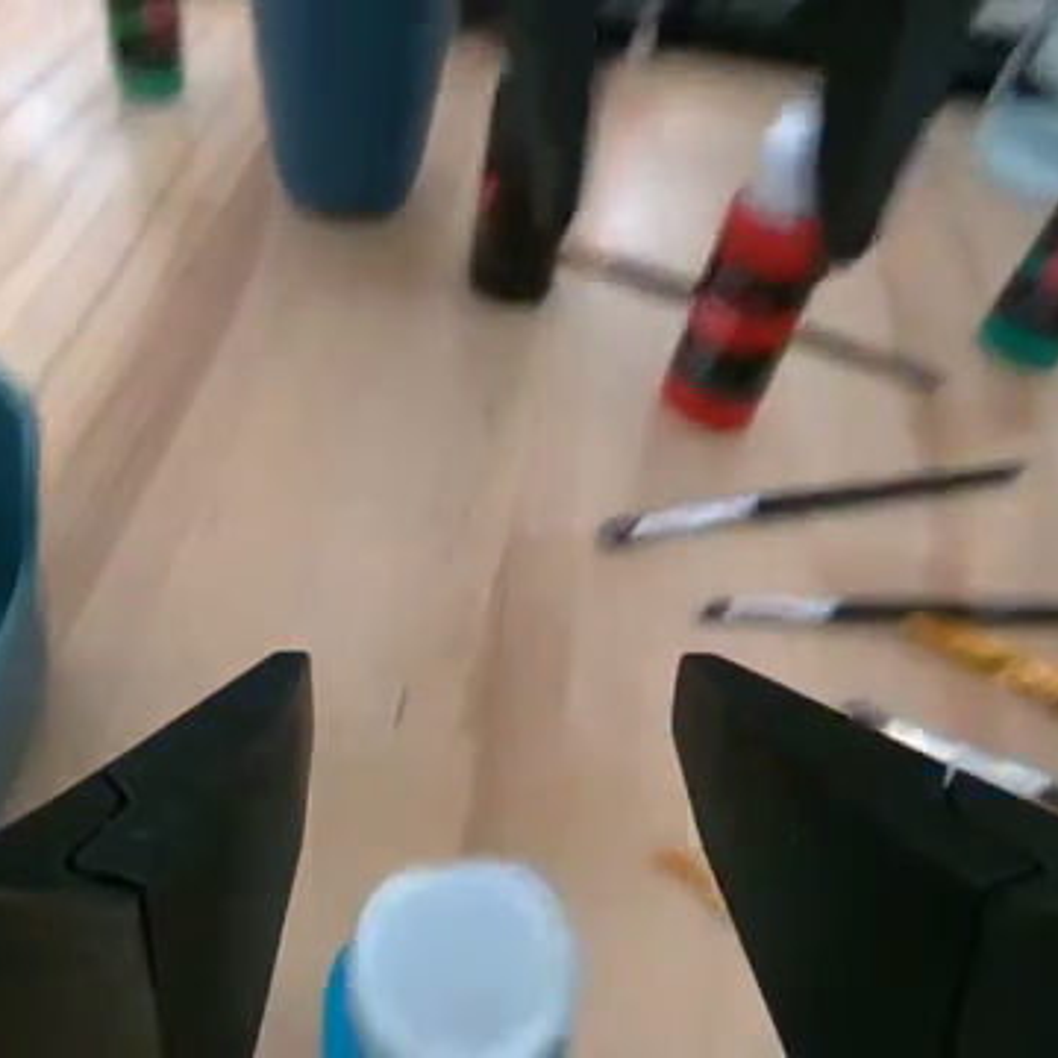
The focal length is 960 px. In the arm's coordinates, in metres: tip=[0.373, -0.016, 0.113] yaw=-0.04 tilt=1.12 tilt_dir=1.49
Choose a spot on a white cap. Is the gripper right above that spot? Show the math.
White cap: pixel (459, 959)
Where the gripper would land: (412, 1035)
Error right in the picture ≈ -0.003 m
Error up in the picture ≈ -0.021 m (measured in the arm's xy plane; from this camera angle, the point appears above the landing spot)
Picture right, in the arm's axes = (cos(yaw), sin(yaw)) = (cos(-0.04), sin(-0.04)) = (0.999, -0.040)
Picture up, in the arm's axes = (-sin(yaw), cos(yaw)) = (0.040, 0.999)
Move = error right * picture right + error up * picture up = -0.003 * (0.999, -0.040) + (-0.021) * (0.040, 0.999) = (-0.004, -0.021) m
Target = tip + move = (0.373, -0.016) + (-0.004, -0.021) = (0.369, -0.037) m
Distance to move = sqrt((-0.004)^2 + (-0.021)^2) = 0.021 m
Lined up (within 0.02 m)? 0.021 >= 0.02, so no
